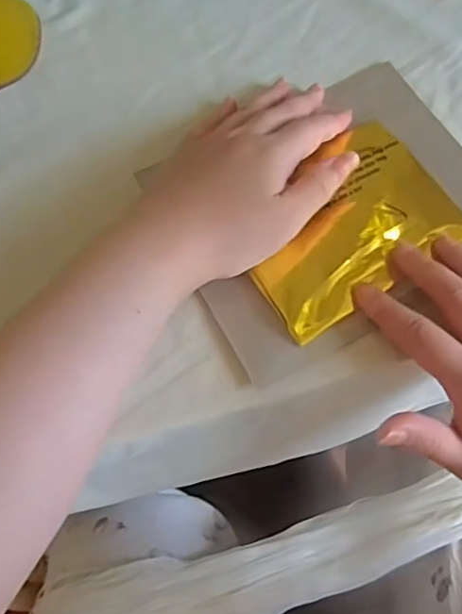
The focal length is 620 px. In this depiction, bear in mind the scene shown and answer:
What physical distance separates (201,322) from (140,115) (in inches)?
6.19

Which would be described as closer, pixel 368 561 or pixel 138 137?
pixel 138 137

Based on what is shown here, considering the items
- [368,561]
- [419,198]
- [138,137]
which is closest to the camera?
[419,198]

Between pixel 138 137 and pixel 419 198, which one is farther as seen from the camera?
pixel 138 137

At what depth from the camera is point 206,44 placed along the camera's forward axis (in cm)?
43.9

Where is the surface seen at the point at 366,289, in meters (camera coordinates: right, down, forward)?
(0.077, -0.010, 0.340)

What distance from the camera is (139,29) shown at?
0.449m

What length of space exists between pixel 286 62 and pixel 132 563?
40.0 cm

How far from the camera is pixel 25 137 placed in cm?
41.6

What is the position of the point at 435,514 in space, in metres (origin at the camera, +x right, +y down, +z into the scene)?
(0.168, 0.170, 0.490)

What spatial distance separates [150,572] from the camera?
500mm

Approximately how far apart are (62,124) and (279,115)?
0.478ft

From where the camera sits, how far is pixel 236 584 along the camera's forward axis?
49.7 cm

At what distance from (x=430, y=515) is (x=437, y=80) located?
1.114 feet

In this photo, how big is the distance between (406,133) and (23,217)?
0.243 metres

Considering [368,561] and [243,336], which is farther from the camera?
[368,561]

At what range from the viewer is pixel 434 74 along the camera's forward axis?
41.0 centimetres

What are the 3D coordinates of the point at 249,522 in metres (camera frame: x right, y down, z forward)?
(0.030, 0.303, 0.876)

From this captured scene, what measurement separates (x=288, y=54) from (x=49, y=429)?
29.8cm

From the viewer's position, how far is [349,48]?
42.7cm

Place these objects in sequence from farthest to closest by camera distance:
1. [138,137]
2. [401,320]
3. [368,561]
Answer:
[368,561] > [138,137] > [401,320]

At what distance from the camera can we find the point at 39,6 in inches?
18.33

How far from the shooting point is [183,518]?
0.575m
